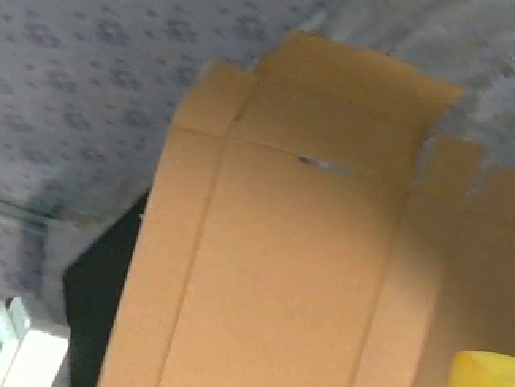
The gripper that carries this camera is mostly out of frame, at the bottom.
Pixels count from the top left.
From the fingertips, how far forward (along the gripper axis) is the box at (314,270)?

Still 25.6 centimetres.

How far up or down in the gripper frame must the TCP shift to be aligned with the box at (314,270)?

You'd move 16.6 centimetres down.

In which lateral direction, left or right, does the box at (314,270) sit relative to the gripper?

Looks like right.

